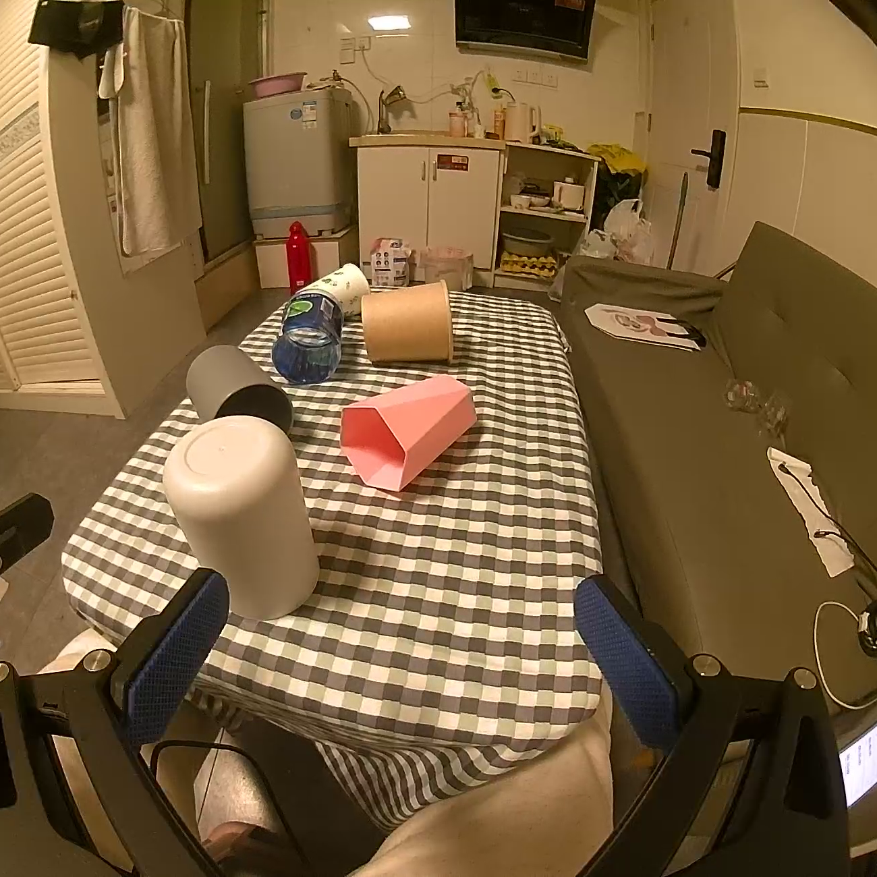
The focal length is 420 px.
- To remove the dark grey cylindrical cup seen at (225, 382) from the shot by discarding one half, left or right, which half goes?
- left
- From the camera's view, would pushing the brown paper cup seen at (409, 324) on its right side make it slide toward the dark grey cylindrical cup seen at (225, 382)?
- yes
